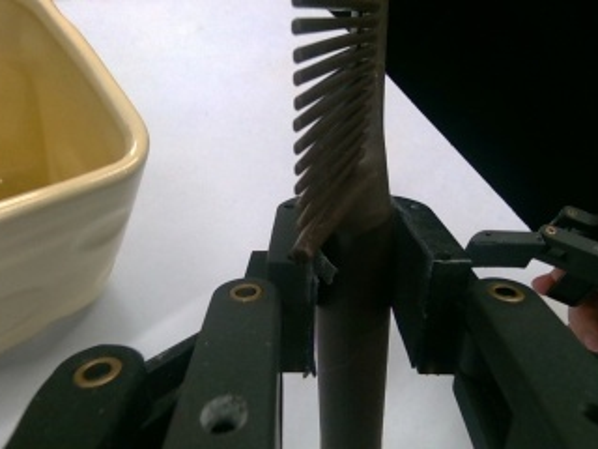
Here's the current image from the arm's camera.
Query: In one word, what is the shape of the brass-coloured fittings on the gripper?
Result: Round
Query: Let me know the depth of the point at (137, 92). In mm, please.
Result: About 273 millimeters from the camera.
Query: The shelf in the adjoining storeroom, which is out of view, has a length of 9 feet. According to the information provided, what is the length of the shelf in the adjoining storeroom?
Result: 9 feet
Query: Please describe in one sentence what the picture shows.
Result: A black gripper holds a dark brush with a row of bristles above a white surface, beside a cream-coloured container.
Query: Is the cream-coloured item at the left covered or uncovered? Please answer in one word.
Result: Uncovered
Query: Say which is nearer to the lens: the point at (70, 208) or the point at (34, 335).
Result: The point at (70, 208) is in front.
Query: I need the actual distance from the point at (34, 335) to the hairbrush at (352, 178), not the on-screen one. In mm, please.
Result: Roughly 168 millimeters.
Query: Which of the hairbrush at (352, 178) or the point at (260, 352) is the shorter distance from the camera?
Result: The point at (260, 352) is the nearer one.
